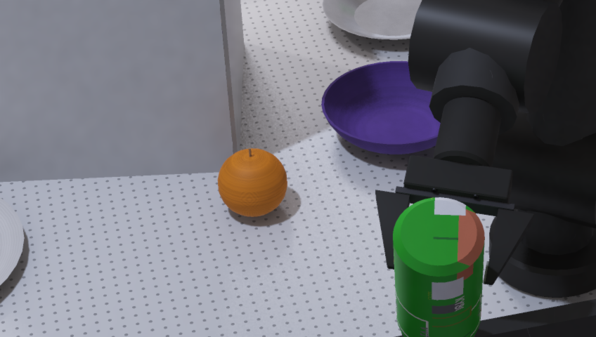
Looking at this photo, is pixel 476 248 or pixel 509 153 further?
pixel 509 153

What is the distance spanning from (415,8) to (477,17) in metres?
0.658

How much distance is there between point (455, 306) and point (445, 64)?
22.9 centimetres

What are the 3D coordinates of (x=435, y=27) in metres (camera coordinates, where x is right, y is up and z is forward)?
(0.117, 0.120, 1.384)

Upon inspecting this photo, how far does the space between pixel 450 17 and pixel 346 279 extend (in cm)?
34.5

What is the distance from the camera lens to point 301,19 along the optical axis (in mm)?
2028

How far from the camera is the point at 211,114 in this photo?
1.729 m

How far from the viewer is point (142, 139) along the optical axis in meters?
1.748

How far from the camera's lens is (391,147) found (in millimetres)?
1734

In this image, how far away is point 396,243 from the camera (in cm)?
123.2

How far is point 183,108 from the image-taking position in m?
1.725

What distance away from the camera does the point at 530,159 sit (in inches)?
59.90

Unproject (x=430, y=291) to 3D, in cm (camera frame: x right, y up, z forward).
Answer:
(10.1, -9.3, 123.6)

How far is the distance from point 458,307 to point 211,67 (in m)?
0.527

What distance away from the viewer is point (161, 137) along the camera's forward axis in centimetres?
174.7

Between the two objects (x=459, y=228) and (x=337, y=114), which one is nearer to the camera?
(x=459, y=228)

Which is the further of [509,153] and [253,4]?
[253,4]

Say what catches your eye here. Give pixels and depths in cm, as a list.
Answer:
- jar [438, 269]: 121.4 cm
